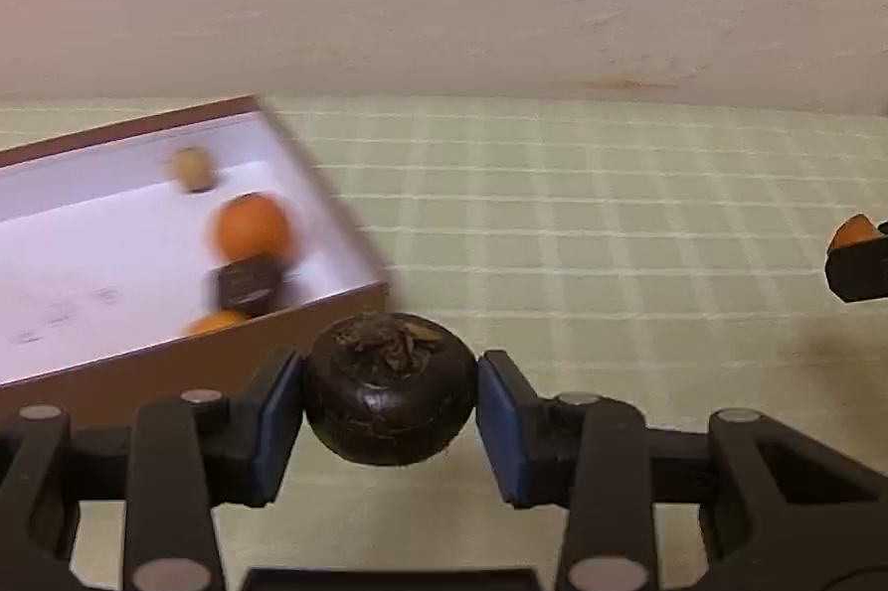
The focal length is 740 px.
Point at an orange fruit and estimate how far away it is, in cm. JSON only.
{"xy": [253, 227], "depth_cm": 34.5}
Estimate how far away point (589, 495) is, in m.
0.077
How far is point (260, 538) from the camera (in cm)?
22.9
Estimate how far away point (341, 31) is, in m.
0.552
